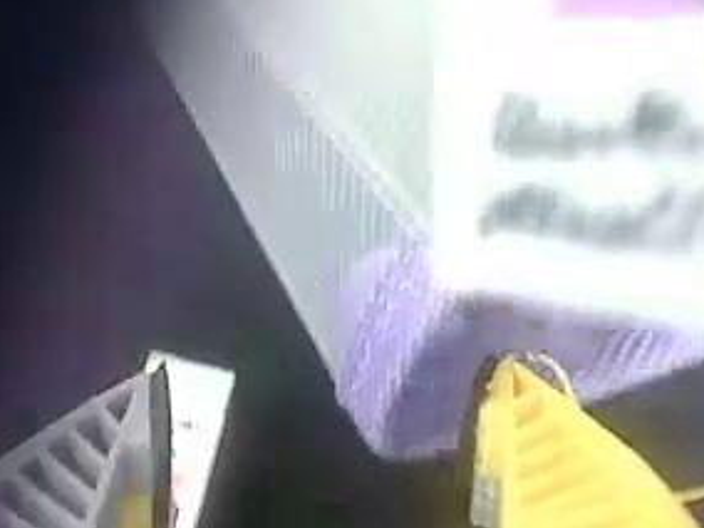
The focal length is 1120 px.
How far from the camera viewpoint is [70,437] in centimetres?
10.7

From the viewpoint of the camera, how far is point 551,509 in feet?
0.348

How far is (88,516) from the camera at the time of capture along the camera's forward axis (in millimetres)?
98

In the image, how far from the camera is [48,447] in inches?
4.14

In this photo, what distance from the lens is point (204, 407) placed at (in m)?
0.215

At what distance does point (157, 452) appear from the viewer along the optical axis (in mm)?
114

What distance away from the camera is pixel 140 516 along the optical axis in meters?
0.109

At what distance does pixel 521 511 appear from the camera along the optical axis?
0.105 meters

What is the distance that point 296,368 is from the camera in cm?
22.2

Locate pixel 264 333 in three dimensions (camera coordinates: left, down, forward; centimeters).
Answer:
(1.8, 1.4, 22.5)
